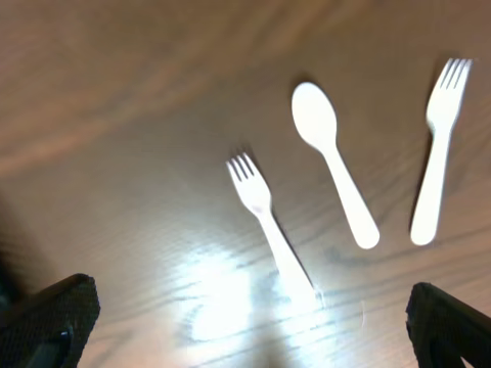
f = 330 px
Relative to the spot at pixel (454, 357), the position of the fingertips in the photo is higher.
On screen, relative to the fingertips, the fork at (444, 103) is higher.
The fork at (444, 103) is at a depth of 27.8 centimeters.
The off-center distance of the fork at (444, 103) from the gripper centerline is 16.3 centimeters to the right.
